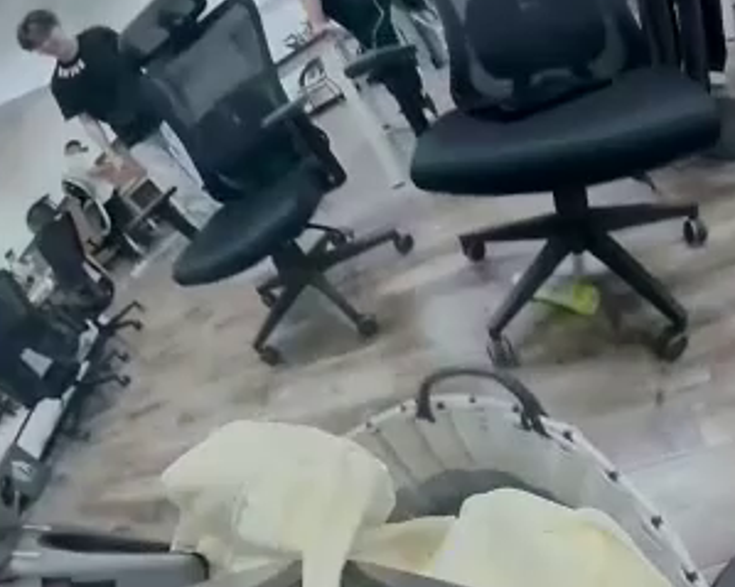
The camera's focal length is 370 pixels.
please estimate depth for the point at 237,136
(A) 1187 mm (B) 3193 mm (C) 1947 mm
(A) 1187 mm
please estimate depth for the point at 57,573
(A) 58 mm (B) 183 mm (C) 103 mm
(C) 103 mm
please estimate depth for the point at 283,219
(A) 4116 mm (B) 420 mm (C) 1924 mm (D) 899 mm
(D) 899 mm
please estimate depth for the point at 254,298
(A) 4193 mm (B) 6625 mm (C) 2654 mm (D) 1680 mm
(D) 1680 mm
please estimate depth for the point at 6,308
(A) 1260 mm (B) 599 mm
(A) 1260 mm
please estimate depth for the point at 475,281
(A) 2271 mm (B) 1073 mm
(B) 1073 mm
